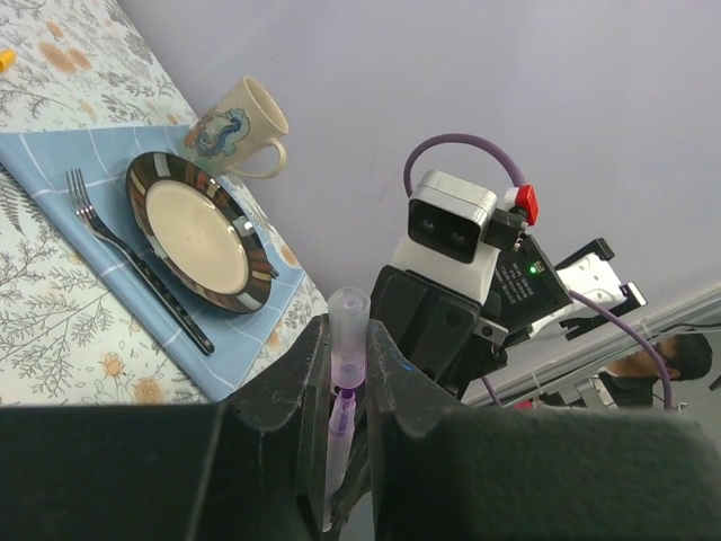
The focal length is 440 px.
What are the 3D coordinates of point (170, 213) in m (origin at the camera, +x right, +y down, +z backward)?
(-0.209, -0.070, -0.508)

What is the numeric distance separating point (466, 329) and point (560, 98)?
2.036 ft

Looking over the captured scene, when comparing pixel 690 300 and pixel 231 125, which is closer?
pixel 231 125

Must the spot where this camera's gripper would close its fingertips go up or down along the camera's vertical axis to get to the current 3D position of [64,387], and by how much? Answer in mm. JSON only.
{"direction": "down", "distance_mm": 62}

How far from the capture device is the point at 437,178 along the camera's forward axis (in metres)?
0.232

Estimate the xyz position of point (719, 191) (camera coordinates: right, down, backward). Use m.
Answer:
(0.588, -0.133, -0.698)

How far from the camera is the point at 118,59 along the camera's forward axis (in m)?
0.616

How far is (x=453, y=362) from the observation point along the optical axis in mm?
232

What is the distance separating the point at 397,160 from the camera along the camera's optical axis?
762 millimetres

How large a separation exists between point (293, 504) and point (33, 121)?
19.43 inches

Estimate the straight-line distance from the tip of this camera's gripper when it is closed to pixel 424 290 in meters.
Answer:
0.099

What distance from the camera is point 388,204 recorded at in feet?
2.583

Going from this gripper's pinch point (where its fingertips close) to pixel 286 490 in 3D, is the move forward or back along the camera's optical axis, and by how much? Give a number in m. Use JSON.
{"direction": "back", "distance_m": 0.091}

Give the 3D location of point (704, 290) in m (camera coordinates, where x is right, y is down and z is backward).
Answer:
(0.601, 0.027, -0.743)

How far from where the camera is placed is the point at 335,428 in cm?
17.2

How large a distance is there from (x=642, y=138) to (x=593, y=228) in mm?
156

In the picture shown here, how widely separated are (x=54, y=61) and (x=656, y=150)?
844mm

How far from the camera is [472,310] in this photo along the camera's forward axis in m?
0.230

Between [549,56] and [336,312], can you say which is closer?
[336,312]

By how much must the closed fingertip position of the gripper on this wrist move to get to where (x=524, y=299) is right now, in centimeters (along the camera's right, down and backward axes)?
(11.9, -0.1, -15.0)

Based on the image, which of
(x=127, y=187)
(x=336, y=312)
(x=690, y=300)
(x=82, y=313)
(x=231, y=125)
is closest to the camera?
(x=336, y=312)

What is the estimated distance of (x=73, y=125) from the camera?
1.518 ft

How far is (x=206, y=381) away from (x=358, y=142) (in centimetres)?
49.7

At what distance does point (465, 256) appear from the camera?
0.798 ft

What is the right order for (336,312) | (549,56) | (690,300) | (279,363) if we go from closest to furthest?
(279,363) < (336,312) < (549,56) < (690,300)

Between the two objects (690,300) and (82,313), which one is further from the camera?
(690,300)

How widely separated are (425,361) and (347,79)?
0.630 metres
